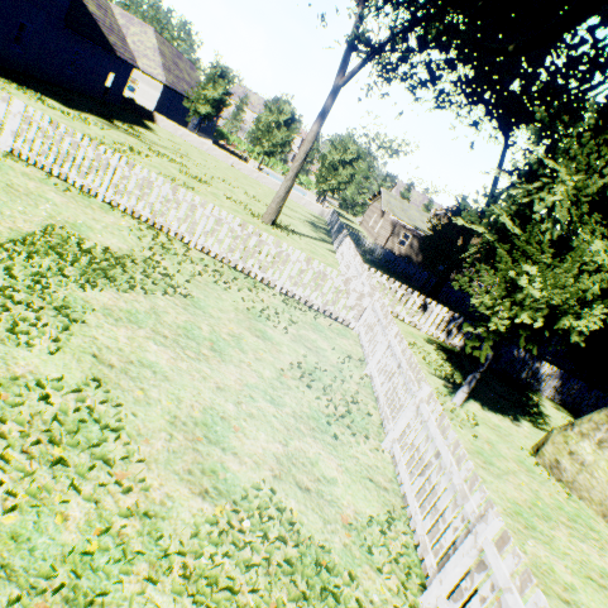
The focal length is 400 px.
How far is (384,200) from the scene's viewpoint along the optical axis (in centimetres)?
4578

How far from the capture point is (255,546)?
13.0 ft

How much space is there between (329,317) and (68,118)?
1558cm

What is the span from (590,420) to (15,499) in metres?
10.7

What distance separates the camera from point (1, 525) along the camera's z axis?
3186mm

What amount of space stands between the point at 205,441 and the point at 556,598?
5.15 meters

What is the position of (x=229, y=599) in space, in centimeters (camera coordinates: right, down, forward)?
(-59, 237, 346)

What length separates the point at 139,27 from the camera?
41.8 meters

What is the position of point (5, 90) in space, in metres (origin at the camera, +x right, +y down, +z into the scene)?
(-11.84, -8.58, 16.48)

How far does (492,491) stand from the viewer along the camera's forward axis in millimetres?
7207

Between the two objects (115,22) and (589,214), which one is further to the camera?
(115,22)

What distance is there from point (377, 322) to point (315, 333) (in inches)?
63.2

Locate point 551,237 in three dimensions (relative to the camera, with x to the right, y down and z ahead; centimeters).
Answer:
(553, -150, 857)

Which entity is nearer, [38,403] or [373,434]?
[38,403]

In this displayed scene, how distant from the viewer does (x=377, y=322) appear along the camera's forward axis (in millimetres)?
10084

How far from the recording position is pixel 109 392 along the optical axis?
4.83 meters

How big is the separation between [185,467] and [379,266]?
24106mm

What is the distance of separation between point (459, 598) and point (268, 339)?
204 inches

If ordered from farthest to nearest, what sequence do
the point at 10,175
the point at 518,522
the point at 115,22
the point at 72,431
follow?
1. the point at 115,22
2. the point at 10,175
3. the point at 518,522
4. the point at 72,431

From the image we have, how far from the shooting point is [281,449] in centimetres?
542

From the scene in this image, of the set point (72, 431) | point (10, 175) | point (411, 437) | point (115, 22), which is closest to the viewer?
point (72, 431)

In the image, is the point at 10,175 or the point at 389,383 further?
the point at 10,175

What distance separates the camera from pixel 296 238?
2028 centimetres
